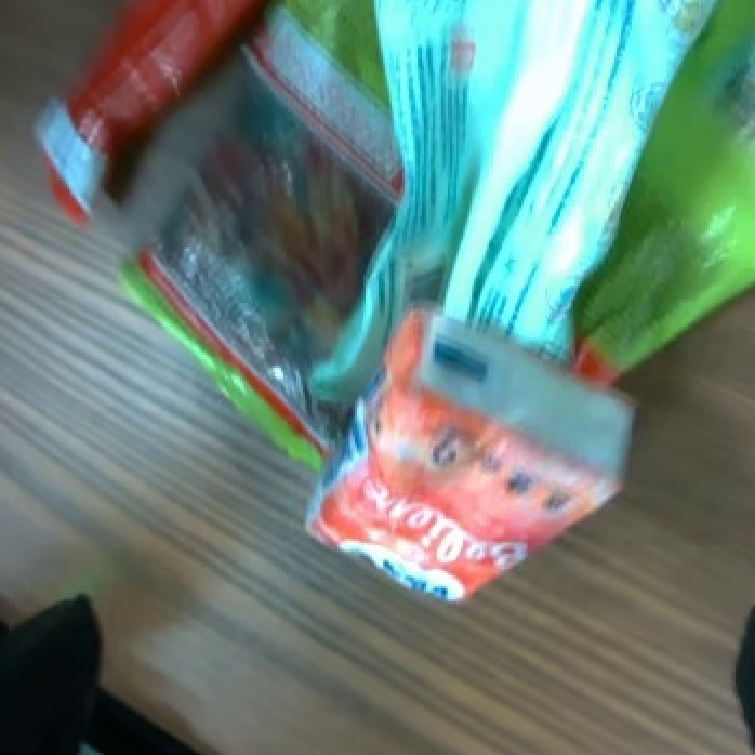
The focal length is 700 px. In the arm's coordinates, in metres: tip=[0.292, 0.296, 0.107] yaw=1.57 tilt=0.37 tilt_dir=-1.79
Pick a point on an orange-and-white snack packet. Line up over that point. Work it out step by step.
Orange-and-white snack packet: pixel (479, 459)
Where the gripper would land: (503, 482)
Offset right in the image ≈ -0.005 m
Offset up in the image ≈ 0.004 m
Image right, in the arm's axes = (cos(yaw), sin(yaw)) = (cos(1.57), sin(1.57)) = (0.001, 1.000)
Image up, in the arm's axes = (-sin(yaw), cos(yaw)) = (-1.000, 0.001)
Move = offset right × image right + offset up × image up = -0.005 × (0.001, 1.000) + 0.004 × (-1.000, 0.001) = (-0.004, -0.005) m
New position = tip + move = (0.292, 0.296) + (-0.004, -0.005) = (0.288, 0.291) m
Length of the move = √((-0.004)² + (-0.005)²) = 0.006 m
Lined up to begin with (within 0.02 m)? 0.006 < 0.02, so yes
